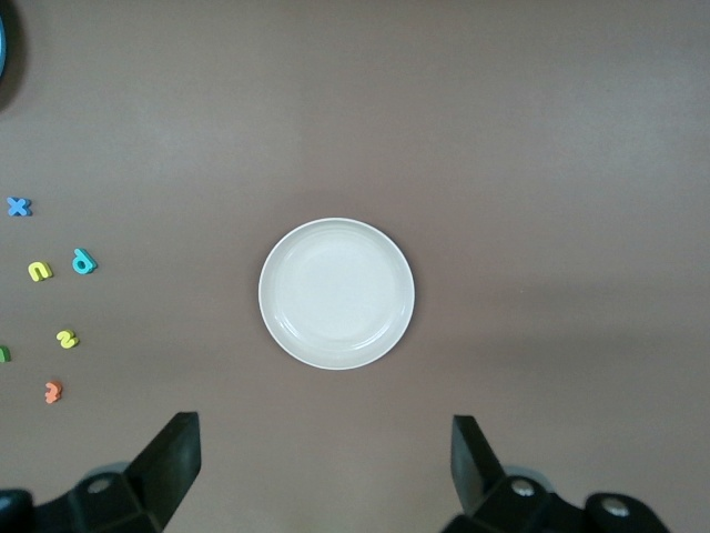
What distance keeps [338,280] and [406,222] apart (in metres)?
0.12

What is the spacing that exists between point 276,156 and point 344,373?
30.2 centimetres

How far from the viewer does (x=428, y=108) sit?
526mm

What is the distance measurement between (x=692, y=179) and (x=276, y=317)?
1.813 ft

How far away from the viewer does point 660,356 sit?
1.857 ft

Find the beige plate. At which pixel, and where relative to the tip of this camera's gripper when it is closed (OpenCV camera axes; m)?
(335, 293), offset (-0.018, -0.026, 0.403)

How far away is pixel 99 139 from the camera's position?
0.55m

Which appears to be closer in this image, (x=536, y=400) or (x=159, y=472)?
(x=159, y=472)

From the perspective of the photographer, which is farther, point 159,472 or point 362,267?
point 362,267

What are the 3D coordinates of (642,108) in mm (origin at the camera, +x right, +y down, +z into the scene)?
(346, -194, 516)

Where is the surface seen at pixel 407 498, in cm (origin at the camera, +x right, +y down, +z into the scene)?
(7.2, 33.2, 61.8)

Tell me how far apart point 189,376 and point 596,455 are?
22.82 inches

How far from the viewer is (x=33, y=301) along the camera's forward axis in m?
0.59

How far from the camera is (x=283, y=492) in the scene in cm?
62.5

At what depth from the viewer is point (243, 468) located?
0.62 metres

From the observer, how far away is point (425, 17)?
1.668 feet

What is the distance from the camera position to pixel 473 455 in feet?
0.39

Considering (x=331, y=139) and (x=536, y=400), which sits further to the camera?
(x=536, y=400)
